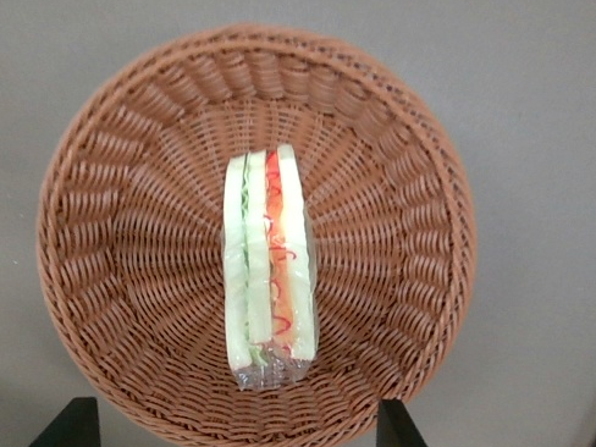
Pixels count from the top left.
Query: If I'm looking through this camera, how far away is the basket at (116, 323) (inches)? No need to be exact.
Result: approximately 14in
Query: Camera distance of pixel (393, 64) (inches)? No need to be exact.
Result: approximately 14in
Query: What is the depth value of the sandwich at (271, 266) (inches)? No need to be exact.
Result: approximately 11in
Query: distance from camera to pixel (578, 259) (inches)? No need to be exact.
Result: approximately 15in
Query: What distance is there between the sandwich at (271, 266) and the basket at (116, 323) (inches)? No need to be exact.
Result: approximately 6in
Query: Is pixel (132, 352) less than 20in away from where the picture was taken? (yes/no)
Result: yes
